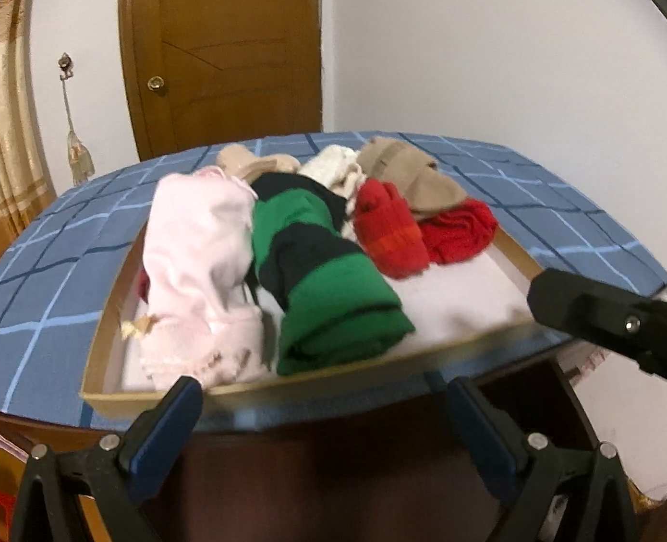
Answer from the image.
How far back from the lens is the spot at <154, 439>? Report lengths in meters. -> 0.062 m
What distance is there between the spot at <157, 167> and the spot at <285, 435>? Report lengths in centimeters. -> 54.3 cm
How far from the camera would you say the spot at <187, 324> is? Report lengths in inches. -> 5.4 in
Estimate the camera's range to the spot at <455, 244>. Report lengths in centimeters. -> 20.8 cm
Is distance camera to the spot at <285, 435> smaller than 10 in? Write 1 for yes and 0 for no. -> 1
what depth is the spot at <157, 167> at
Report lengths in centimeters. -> 47.0 cm
